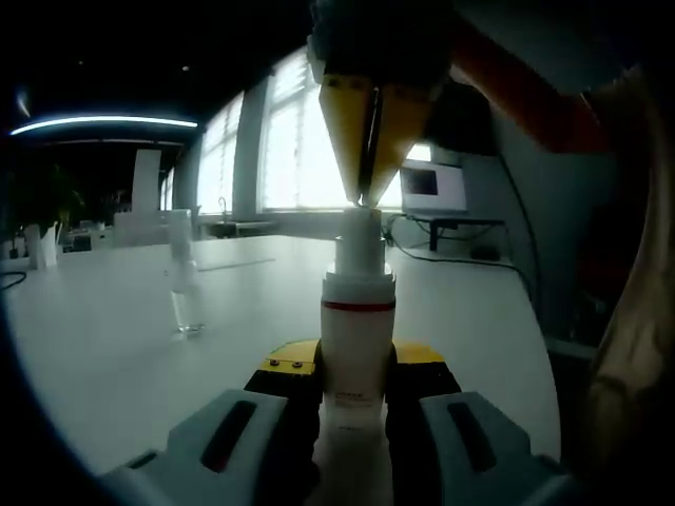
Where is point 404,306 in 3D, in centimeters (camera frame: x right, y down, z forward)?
(8.2, 7.7, 28.6)

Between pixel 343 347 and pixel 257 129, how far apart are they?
2.598m

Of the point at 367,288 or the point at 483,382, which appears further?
the point at 483,382

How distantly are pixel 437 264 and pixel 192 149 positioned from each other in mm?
4718

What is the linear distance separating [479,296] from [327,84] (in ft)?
1.183

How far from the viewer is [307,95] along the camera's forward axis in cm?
167.5

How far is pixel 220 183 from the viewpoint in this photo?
8.707 feet

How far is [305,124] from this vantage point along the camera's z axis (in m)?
1.717

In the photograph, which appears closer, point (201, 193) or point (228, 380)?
point (228, 380)

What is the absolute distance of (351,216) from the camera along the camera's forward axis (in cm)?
8.4

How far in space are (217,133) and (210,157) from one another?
41.0cm

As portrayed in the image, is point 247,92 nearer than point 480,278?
No

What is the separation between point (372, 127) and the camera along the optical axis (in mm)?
80

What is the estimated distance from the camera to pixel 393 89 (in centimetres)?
7.2

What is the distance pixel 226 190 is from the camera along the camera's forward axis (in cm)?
256.4

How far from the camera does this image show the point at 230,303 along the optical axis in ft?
0.895

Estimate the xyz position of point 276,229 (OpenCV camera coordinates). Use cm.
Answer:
(-62.1, -18.7, 200.8)

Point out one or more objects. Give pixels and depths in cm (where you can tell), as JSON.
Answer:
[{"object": "bright windows", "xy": [289, 149]}, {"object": "pump bottle", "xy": [358, 348], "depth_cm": 8.3}, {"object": "clear cover", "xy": [184, 273]}, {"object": "table", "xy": [127, 348]}]
